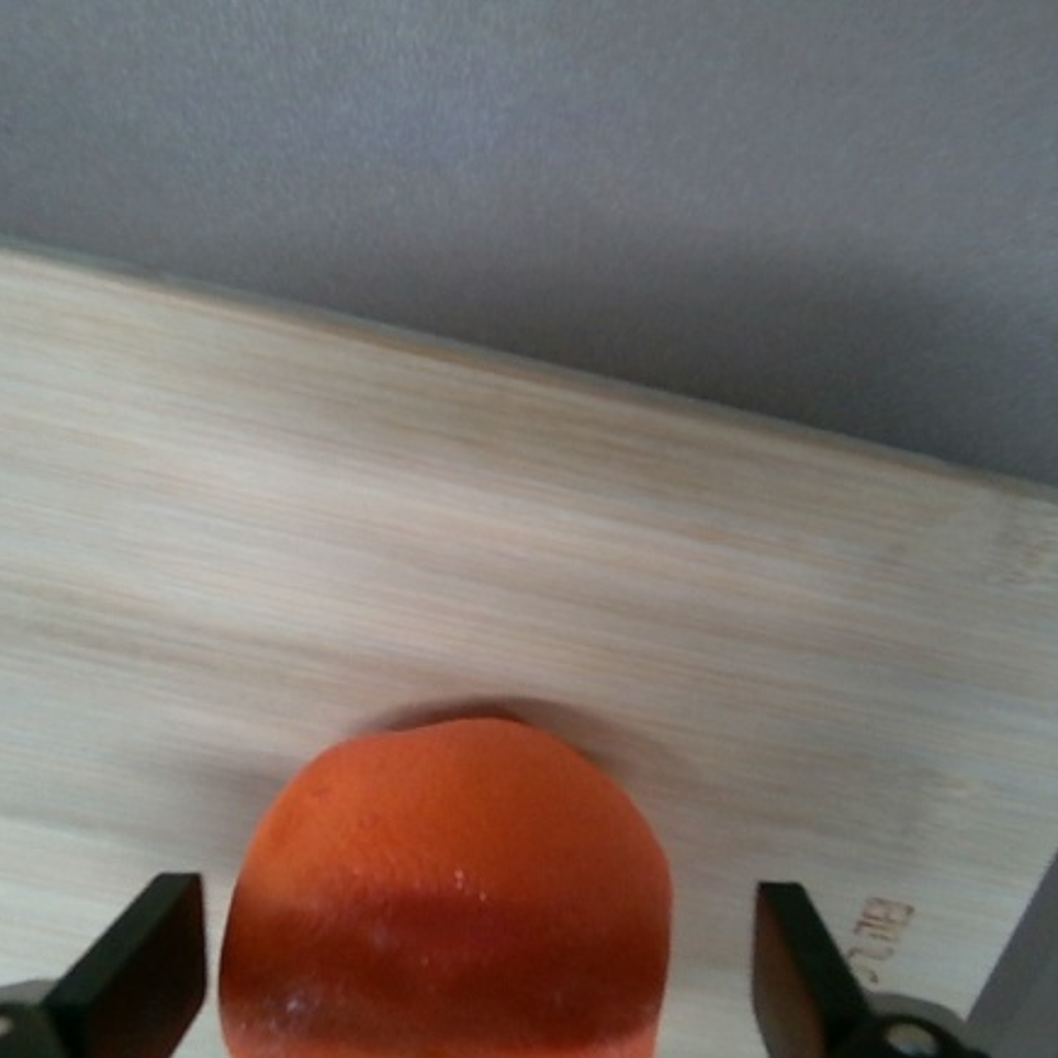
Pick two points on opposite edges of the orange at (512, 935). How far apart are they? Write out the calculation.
True span: about 6.6 cm
Edges: (227, 935), (667, 935)
Apparent span = 667 - 227 = 440 px
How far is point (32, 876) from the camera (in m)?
0.190
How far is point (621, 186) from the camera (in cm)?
15.3
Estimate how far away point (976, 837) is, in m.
0.182
